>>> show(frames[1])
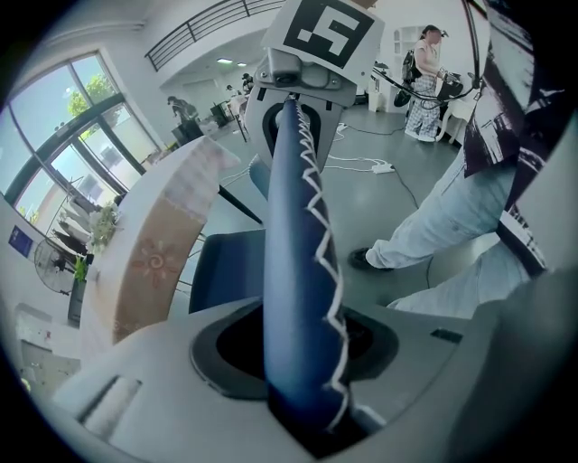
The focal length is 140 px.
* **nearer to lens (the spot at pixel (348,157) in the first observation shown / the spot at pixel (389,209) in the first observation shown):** The spot at pixel (389,209) in the first observation shown.
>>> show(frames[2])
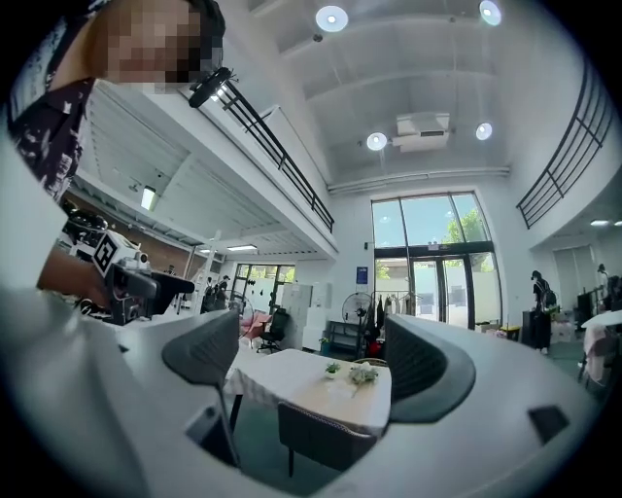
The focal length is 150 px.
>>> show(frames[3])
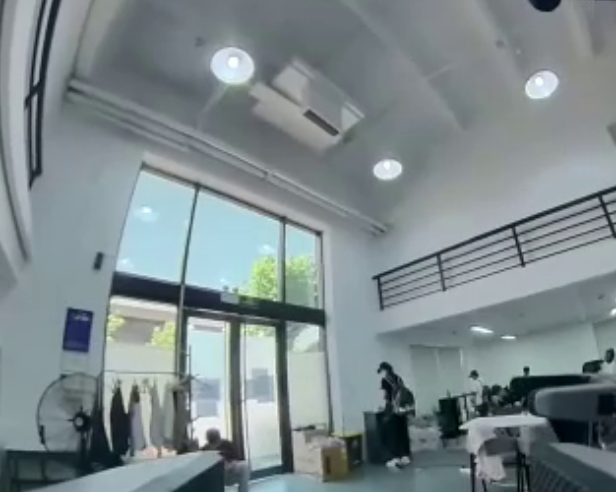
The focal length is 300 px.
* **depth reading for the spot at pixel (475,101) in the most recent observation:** 5.02 metres.
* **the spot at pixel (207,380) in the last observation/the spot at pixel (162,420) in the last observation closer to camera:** The spot at pixel (162,420) in the last observation.
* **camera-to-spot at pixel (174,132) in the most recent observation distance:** 4.33 metres.
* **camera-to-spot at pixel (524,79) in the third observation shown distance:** 4.30 metres.
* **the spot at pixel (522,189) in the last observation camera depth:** 4.38 metres.
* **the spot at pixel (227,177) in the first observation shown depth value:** 1.64 metres.
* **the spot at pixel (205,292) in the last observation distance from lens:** 4.35 metres.
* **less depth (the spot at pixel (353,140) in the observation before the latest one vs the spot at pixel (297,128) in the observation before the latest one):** The spot at pixel (297,128) in the observation before the latest one.
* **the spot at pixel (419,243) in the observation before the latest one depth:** 3.49 metres.
